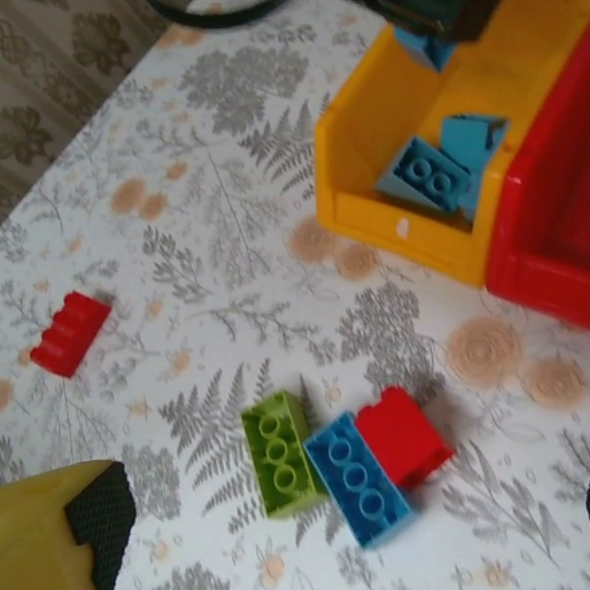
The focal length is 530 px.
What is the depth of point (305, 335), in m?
0.345
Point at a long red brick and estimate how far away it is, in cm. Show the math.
Pixel: (71, 334)
Edge pixels: (47, 371), (92, 298)
Span in pixels = √((92 − 47)² + (371 − 298)²) = 86 px
True span ≈ 6.4 cm
Depth = focal length × true span ÷ span in pixels = 530 × 6.4 ÷ 86 = 39.4 cm
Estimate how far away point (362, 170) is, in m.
0.344
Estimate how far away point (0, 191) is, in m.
0.592
